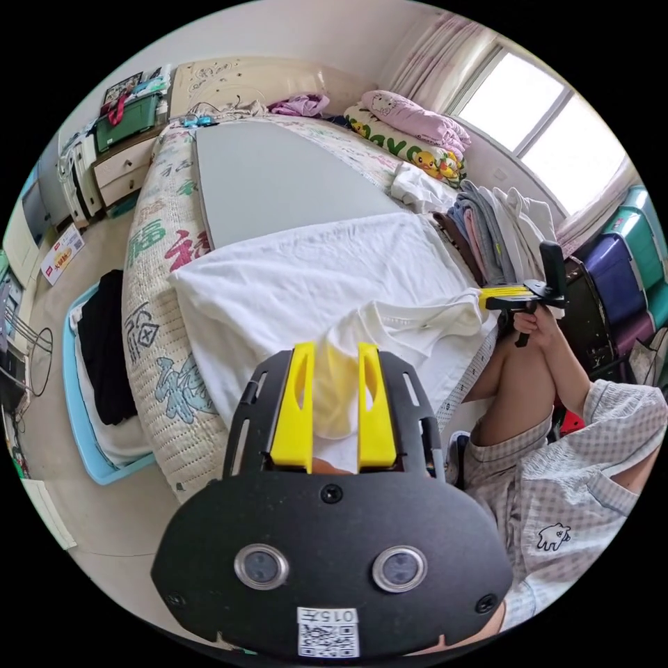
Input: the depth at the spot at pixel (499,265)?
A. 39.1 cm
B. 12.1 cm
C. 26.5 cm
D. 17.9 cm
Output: A
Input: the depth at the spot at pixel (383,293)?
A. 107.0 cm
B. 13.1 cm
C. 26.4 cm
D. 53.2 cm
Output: C
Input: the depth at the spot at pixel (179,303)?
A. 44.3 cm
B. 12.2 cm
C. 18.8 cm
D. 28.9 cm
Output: C
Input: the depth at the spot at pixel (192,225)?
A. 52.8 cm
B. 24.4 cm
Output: B
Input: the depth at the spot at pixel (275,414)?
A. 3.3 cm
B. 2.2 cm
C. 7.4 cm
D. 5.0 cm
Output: C
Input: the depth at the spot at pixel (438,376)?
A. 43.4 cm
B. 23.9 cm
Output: B
